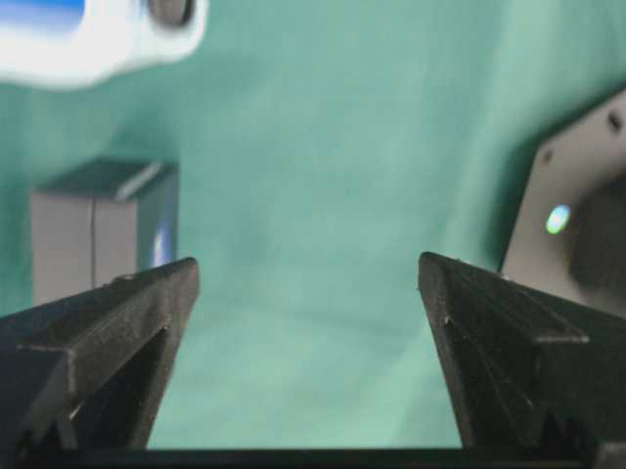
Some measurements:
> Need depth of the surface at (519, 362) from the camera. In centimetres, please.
9.3cm
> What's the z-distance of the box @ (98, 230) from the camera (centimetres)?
30.9cm
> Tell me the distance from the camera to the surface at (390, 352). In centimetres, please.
42.7cm
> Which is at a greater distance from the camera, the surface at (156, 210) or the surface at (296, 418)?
the surface at (296, 418)
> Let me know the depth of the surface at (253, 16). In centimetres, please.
36.5cm
